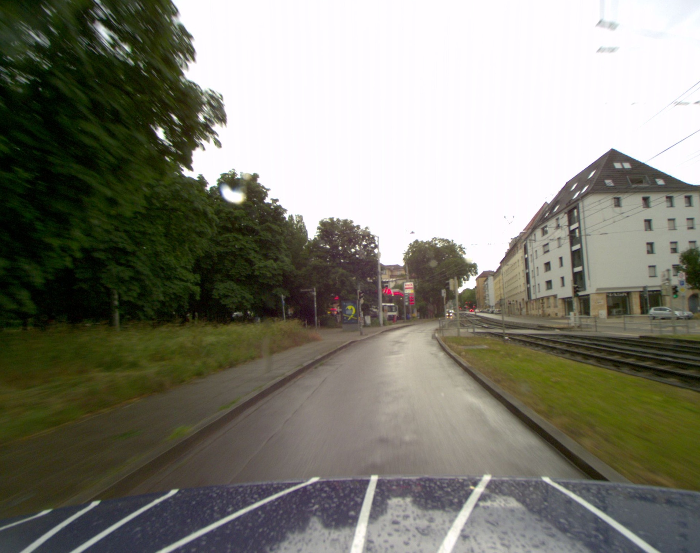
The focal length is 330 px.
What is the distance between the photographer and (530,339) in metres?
17.7

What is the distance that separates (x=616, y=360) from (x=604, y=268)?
3919 cm

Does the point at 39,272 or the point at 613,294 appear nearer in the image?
the point at 39,272

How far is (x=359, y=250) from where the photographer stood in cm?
4011

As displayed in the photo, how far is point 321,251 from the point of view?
133ft

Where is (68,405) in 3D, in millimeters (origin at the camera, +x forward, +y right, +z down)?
(5403, -4367, 2028)

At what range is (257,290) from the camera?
119 ft

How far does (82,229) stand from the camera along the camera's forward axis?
654 centimetres

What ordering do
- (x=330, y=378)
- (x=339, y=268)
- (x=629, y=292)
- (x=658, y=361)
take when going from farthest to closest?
(x=629, y=292), (x=339, y=268), (x=658, y=361), (x=330, y=378)

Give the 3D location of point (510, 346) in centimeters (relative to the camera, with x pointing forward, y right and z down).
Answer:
(1445, 734, 318)

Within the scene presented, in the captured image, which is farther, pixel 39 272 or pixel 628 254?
pixel 628 254

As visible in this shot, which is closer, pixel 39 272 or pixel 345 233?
pixel 39 272

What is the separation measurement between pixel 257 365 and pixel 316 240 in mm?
31121

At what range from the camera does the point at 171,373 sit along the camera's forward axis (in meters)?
7.27

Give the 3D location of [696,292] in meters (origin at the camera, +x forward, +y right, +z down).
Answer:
(33.56, 37.88, 1.64)

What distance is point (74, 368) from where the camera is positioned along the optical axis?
693 cm

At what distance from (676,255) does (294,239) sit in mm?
51160

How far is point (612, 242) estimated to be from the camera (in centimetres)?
4109

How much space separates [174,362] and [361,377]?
14.5ft

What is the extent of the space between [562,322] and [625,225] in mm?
14666

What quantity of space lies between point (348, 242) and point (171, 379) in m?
32.8

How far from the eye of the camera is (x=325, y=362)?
1098 cm

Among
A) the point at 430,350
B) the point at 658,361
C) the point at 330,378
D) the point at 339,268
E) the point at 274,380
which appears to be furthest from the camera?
the point at 339,268
